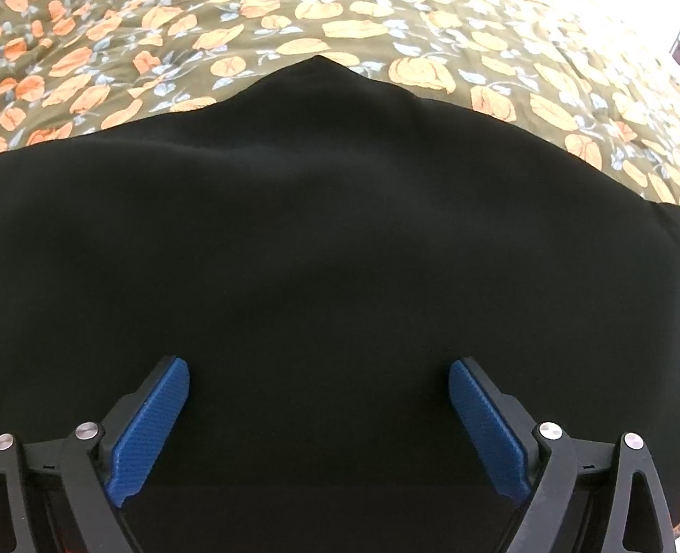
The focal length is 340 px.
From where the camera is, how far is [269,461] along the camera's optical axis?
9.2 centimetres

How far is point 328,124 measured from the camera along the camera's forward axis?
144 millimetres

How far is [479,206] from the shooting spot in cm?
12.8

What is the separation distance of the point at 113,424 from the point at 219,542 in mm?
56

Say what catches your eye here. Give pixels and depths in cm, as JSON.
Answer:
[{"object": "black pants", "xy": [311, 254], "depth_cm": 11.6}]

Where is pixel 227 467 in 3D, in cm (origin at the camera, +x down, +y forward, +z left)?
(6.1, 9.1, 3.5)

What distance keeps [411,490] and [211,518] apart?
6.6 cm

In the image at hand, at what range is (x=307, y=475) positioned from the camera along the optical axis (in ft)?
0.299

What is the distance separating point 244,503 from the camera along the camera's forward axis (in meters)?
0.086

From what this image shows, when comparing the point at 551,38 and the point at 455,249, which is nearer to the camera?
the point at 455,249

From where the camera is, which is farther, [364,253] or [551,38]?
[551,38]

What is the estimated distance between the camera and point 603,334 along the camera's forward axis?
0.106 metres

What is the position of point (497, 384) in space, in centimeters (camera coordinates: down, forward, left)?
(3.6, 10.1, -5.3)

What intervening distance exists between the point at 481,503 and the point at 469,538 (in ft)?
0.044

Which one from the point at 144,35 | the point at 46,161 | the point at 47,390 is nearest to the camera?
the point at 47,390

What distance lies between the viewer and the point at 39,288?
0.102 meters

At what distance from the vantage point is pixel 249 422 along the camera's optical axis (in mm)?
96

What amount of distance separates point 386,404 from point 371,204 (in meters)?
0.072
